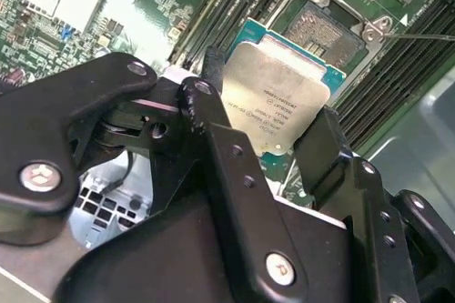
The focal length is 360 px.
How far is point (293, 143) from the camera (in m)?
0.156
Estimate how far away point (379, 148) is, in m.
0.284
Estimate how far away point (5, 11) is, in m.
0.238
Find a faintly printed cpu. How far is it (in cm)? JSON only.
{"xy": [285, 89], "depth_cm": 14.3}
